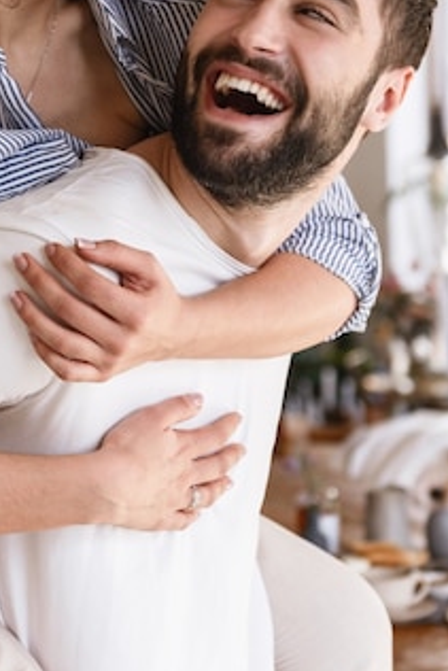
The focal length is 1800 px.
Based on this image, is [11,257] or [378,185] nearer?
[11,257]

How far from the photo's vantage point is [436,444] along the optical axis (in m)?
5.03

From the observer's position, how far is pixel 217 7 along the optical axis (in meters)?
1.89

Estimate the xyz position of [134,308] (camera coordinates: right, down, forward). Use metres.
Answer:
(-0.08, -0.03, 1.71)

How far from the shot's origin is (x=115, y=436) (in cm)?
179

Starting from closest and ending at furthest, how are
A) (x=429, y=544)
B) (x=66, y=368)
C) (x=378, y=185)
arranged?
(x=66, y=368) → (x=429, y=544) → (x=378, y=185)

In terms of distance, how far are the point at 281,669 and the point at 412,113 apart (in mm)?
7463

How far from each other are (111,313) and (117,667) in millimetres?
365

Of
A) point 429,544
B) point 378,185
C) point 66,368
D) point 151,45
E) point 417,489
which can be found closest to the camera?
point 66,368

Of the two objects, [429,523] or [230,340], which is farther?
[429,523]

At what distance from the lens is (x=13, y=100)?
1883 mm

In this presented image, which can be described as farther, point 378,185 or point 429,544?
point 378,185

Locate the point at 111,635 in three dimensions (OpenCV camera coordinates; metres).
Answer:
(-0.11, 0.30, 1.80)

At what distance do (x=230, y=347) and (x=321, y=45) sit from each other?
0.33 m

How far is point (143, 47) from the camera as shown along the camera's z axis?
2075 mm

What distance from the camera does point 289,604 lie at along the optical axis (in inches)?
88.5

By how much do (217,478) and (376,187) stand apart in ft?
25.3

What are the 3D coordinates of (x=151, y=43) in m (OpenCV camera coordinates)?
(-0.08, -0.34, 2.08)

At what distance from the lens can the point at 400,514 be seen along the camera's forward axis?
4185 millimetres

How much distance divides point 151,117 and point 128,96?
1.4 inches

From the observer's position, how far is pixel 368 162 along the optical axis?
9502mm

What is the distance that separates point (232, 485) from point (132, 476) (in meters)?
0.18

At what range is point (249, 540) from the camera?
1.94m
